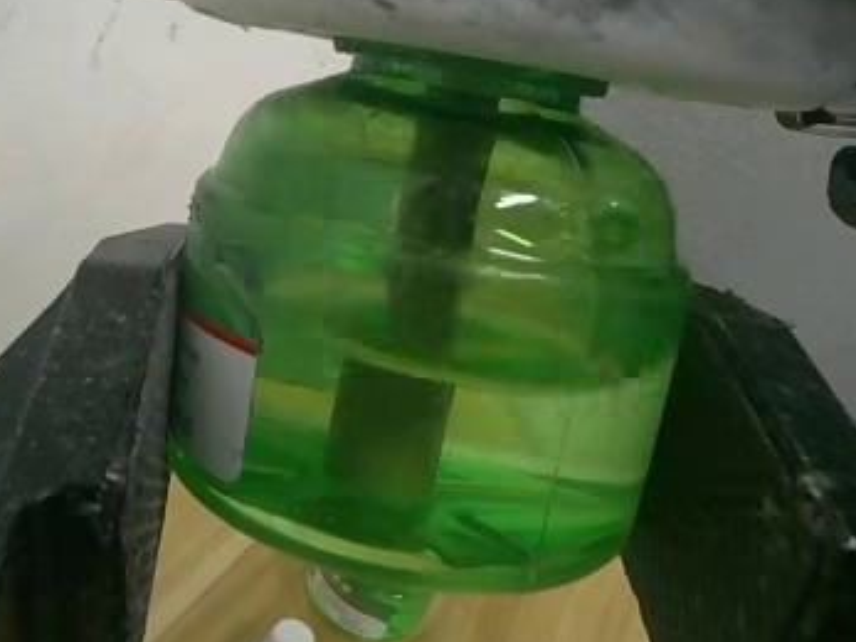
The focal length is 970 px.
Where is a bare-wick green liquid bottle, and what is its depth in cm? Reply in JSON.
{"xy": [435, 280], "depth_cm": 6.8}
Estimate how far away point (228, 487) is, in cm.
7.8
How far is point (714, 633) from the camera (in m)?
0.071
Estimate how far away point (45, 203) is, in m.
0.268
